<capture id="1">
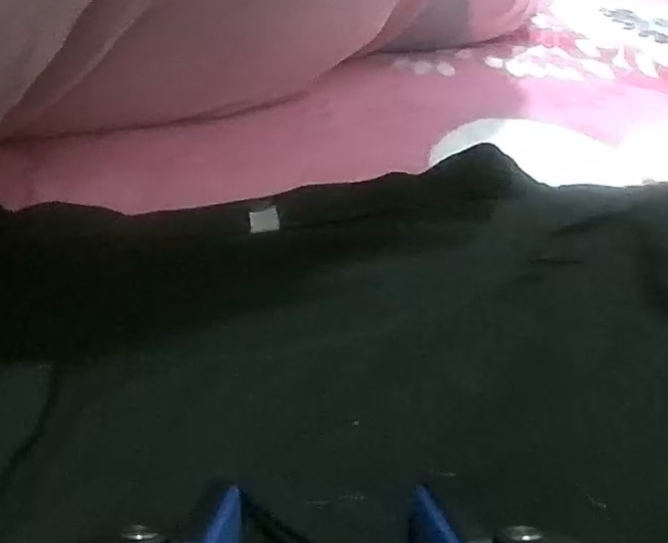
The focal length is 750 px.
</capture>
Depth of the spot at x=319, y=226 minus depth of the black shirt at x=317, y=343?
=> Approx. 5.0 centimetres.
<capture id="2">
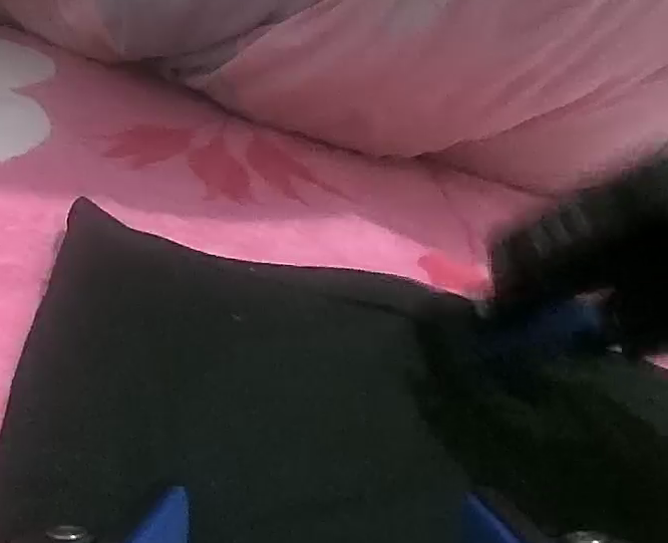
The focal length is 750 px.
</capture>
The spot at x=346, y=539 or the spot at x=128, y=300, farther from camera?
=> The spot at x=128, y=300.
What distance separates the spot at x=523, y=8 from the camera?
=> Approx. 36.1 centimetres.
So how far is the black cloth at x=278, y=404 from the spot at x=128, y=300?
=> Approx. 5.8 centimetres.
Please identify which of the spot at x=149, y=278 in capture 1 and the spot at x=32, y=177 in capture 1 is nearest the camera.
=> The spot at x=149, y=278 in capture 1.
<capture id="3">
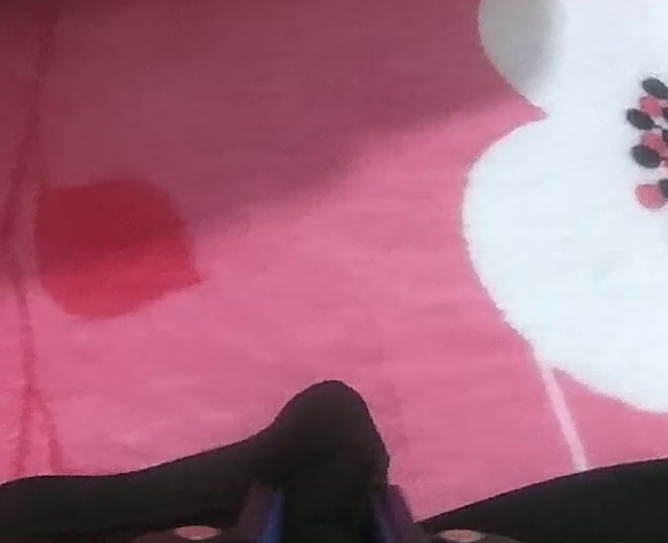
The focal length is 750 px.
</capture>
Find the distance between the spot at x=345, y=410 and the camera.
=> Approx. 17.3 centimetres.
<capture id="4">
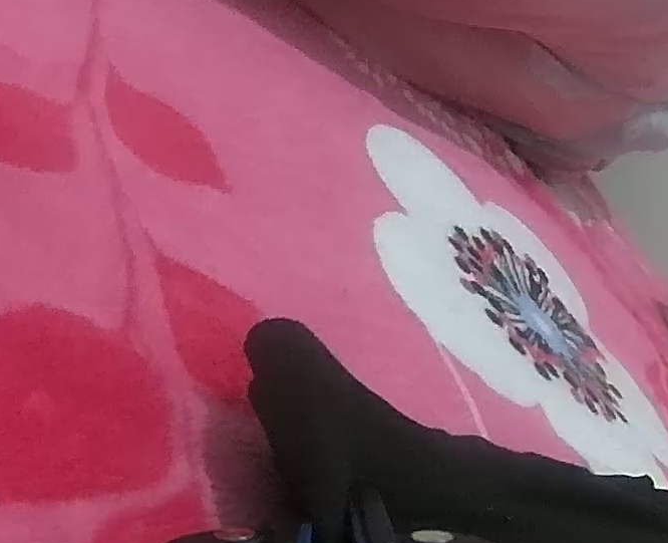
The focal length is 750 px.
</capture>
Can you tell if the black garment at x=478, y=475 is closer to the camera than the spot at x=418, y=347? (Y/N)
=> Y.
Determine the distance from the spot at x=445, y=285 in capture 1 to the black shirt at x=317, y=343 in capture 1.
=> Approx. 4.7 centimetres.
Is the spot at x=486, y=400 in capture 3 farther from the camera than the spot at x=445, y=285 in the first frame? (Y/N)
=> N.
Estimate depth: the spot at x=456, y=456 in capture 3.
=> Approx. 17.4 centimetres.
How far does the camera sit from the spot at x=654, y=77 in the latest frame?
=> Approx. 52.1 centimetres.
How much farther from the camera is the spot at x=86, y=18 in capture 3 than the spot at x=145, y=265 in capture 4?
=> 7.1 centimetres.
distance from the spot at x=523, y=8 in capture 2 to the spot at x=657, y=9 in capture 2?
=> Approx. 8.7 centimetres.
